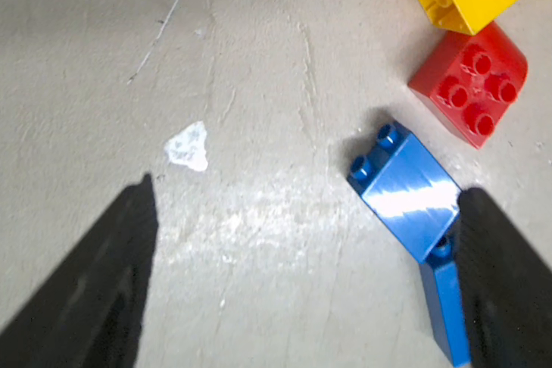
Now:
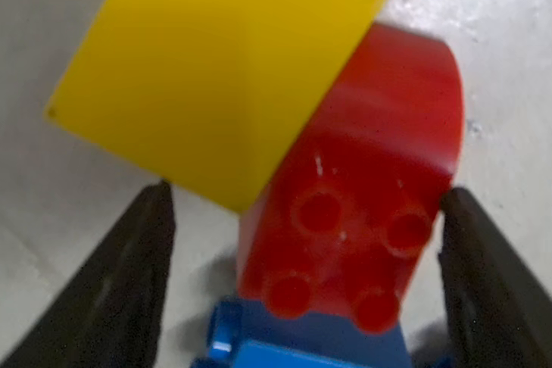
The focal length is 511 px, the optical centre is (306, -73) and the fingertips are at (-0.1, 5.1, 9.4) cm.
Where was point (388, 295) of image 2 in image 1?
[491, 120]
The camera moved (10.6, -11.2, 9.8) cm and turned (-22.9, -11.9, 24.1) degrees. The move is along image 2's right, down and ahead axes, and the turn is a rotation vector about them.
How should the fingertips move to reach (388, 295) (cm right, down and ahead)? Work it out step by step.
Match in image 1: (491, 120)
Lens distortion: small
Without the rotation = (491, 120) rotated by (22.9, 11.9, -24.1) degrees = (637, -199)
Shift in y = -199 - 295 = -494 px
Pixels from centre = -199 - (-73) = -126 px
Depth = (focal length · move down - pixels from centre · move ahead) / shift = (511 · (-11.2) - (-126) · 9.8) / (-494) = (-5723.2 - (-1234.8)) / (-494) = -4488.4 / (-494) = 9.1 cm
Right of the camera ≈ 1.5 cm
Down from the camera ≈ 6.1 cm
Offset = (right, down, depth) - fingertips = (1.5, 6.1, 9.1) - (-0.1, 5.1, 9.4) = (1.6, 1.0, -0.3) cm
Between the fingers? yes
